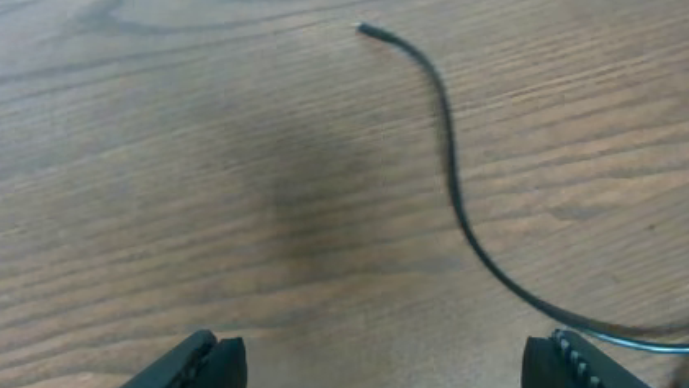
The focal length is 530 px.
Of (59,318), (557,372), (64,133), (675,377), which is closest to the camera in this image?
(557,372)

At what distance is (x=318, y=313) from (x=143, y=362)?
95 millimetres

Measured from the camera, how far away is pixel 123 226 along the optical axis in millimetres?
325

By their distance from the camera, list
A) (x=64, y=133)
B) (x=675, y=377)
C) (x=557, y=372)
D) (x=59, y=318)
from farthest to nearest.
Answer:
1. (x=64, y=133)
2. (x=59, y=318)
3. (x=675, y=377)
4. (x=557, y=372)

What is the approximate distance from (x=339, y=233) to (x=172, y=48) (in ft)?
0.61

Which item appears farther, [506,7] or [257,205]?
[506,7]

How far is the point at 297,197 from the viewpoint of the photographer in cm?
32.1

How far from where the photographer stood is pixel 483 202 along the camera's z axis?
30.7 centimetres

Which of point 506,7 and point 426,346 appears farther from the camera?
point 506,7

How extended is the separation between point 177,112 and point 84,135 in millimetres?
61

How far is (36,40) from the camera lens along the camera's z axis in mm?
394

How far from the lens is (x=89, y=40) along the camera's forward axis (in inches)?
15.33

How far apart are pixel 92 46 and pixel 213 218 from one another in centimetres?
17.0

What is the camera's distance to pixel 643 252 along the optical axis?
285 mm

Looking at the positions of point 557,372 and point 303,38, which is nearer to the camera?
point 557,372

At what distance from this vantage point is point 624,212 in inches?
11.63

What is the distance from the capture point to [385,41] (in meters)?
0.36

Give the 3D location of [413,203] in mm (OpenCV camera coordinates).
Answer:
(41, 6, 311)

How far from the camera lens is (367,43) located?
36.4 cm

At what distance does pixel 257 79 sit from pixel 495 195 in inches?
6.85

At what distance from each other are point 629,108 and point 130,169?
0.32 metres

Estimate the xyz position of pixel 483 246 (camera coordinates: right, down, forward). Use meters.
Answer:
(0.079, 0.029, 0.296)

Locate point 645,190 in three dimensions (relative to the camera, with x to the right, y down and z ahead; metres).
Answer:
(0.177, -0.002, 0.299)
